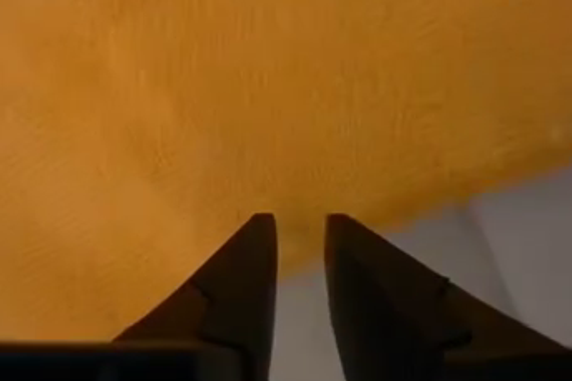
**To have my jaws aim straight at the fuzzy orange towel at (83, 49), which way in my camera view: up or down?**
Up.

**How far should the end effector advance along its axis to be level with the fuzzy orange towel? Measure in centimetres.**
Approximately 1.6 cm.

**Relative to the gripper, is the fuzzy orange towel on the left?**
Yes.

